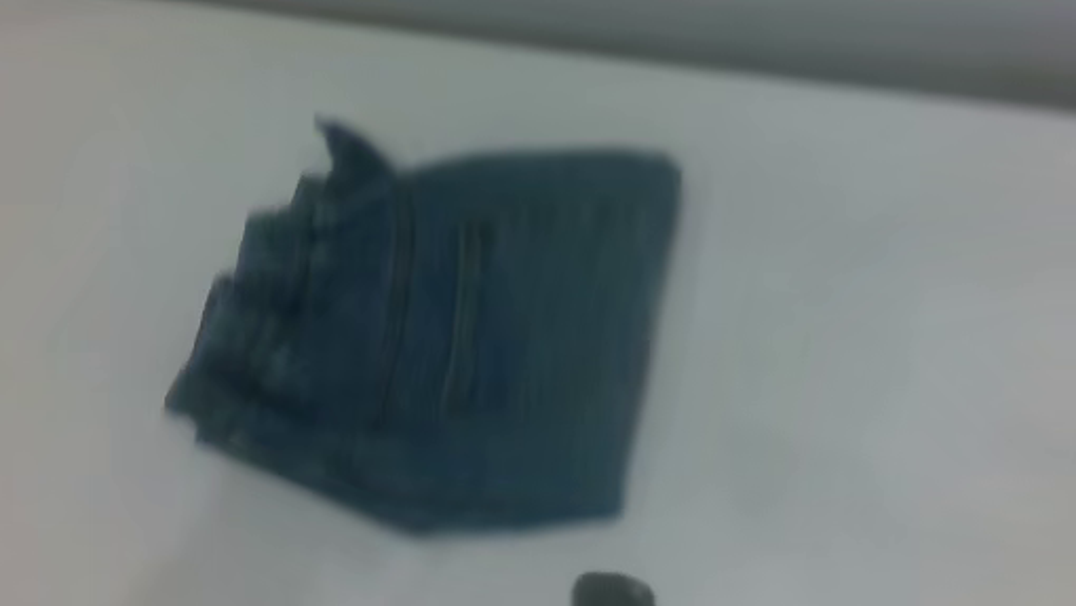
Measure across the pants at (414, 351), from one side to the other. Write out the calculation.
Real size ≈ 22.6 cm
Edges: (382, 520), (451, 161)
Size in the image = √((451 − 382)² + (520 − 161)²) = 366 px
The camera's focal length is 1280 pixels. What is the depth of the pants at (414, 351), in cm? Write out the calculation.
Distance = focal length × real size ÷ size in the image = 1280 × 22.6 ÷ 366 = 79.0 cm
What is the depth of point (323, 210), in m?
0.79
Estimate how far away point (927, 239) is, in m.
0.70
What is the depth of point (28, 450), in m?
0.80
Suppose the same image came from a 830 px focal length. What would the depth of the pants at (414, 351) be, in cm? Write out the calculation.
Distance = focal length × real size ÷ size in the image = 830 × 22.6 ÷ 366 = 51.3 cm
